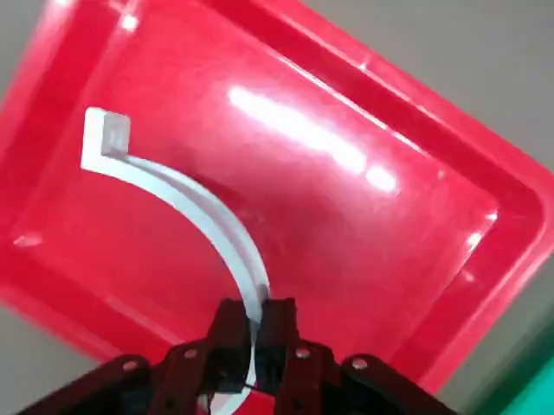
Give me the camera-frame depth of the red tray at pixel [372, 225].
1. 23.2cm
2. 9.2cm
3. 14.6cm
1
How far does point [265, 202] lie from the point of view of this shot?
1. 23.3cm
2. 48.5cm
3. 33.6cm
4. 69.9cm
1
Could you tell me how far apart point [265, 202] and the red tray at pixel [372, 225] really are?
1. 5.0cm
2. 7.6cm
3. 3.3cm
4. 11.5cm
2
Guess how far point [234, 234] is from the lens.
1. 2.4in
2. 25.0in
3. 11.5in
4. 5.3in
4
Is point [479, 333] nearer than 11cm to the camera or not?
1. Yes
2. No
2
